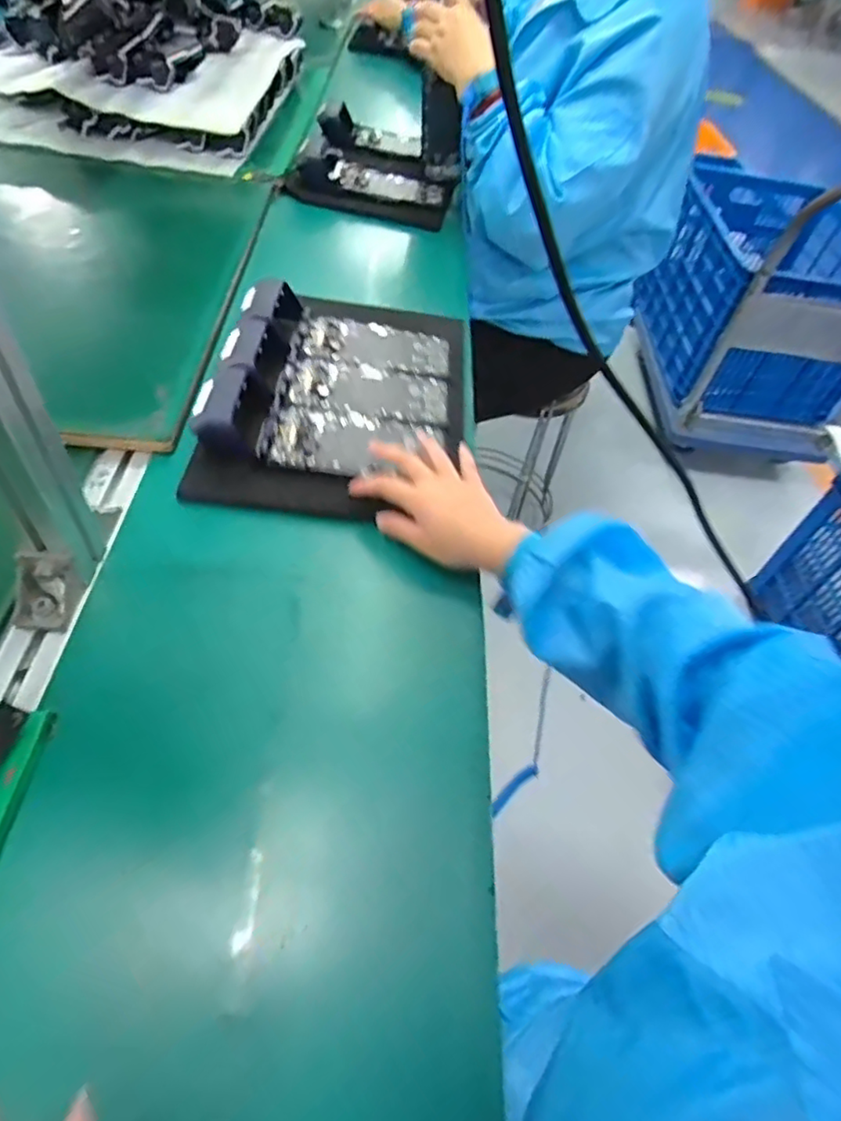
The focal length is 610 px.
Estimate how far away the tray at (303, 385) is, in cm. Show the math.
Edges: (190, 420), (464, 420)
Physical size ≈ 27.0 cm
Size in the image = 464 − 190 = 274 px
Depth = focal length × physical size / size in the image = 610 × 27.0 / 274 = 60.1 cm
